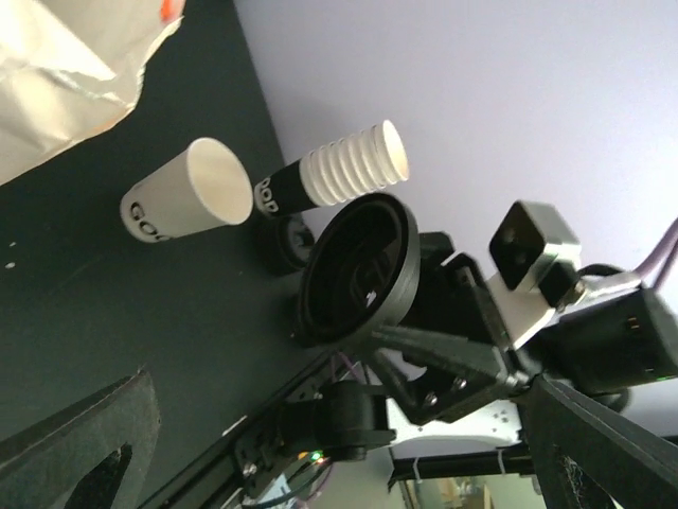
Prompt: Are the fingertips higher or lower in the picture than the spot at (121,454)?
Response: Higher

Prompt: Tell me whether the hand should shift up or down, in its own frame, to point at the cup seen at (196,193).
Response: Down

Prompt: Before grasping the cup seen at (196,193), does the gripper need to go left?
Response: Yes

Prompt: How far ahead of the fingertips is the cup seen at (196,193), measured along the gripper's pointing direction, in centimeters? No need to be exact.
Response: Approximately 28 cm

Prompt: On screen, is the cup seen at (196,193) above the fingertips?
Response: Yes

